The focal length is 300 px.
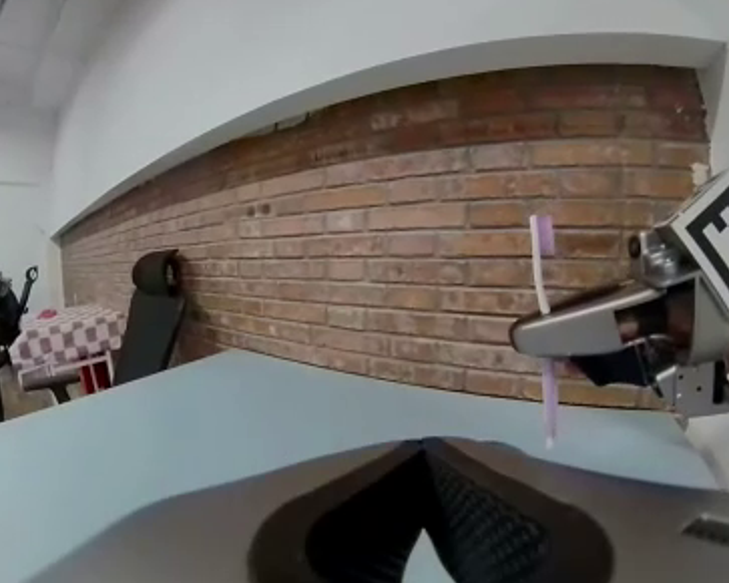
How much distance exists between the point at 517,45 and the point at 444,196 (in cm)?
30.9

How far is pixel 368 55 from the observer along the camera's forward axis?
49.2 centimetres

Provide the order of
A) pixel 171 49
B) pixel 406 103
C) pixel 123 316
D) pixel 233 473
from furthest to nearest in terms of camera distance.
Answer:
1. pixel 123 316
2. pixel 171 49
3. pixel 406 103
4. pixel 233 473

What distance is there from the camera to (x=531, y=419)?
47.9 cm

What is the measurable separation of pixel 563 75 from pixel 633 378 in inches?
22.66

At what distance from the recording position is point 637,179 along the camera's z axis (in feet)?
1.294

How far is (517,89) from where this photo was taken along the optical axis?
0.483 metres

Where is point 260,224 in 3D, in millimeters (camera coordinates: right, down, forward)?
(-309, -197, 873)

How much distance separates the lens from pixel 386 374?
704 mm

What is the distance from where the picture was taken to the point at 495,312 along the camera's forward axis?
55.9 cm

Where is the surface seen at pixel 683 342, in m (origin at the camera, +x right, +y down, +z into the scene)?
(0.197, 0.033, 0.127)

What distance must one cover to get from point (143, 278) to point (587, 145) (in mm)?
1436

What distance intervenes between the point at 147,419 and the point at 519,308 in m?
0.765

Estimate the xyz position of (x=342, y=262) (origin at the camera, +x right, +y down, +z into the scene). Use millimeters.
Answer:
(-54, -71, 734)

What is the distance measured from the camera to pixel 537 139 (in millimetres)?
480

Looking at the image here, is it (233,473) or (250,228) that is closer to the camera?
(233,473)

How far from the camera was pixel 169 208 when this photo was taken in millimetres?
1158

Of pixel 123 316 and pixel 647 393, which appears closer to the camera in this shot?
pixel 647 393

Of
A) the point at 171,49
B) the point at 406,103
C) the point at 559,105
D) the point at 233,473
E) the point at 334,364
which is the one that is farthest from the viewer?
the point at 171,49

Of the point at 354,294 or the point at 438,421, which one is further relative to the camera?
the point at 354,294

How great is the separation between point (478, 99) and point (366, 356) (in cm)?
62.6

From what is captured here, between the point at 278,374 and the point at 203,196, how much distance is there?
27.64 inches

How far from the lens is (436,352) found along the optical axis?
2.071ft
